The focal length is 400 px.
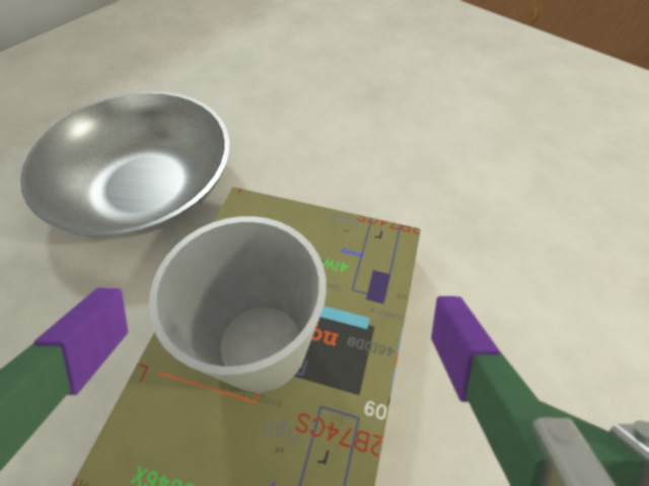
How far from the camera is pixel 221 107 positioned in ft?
1.316

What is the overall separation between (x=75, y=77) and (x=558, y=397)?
528 mm

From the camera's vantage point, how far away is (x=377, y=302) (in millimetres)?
247

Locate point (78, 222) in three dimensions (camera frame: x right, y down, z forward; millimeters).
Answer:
(-186, -16, 302)

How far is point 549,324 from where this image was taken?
275mm

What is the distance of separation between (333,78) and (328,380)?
0.329 m

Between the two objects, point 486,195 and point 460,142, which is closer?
point 486,195

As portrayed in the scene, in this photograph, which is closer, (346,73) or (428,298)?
(428,298)

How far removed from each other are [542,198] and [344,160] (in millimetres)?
172

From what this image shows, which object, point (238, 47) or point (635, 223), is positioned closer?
point (635, 223)

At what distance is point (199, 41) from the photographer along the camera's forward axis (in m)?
0.468

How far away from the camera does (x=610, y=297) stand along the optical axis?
0.287 m

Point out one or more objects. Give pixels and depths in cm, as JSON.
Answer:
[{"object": "bowl", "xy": [126, 164], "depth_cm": 35.2}, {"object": "book", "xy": [295, 417], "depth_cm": 21.0}, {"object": "cup", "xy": [239, 301], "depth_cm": 22.9}]

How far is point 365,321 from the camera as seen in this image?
0.786 ft

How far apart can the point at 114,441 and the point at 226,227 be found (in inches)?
4.96

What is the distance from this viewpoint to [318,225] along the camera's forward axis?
279 mm

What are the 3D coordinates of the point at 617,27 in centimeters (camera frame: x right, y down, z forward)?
(152.0, -111.9, 206.7)

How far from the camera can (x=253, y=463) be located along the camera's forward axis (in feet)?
0.649
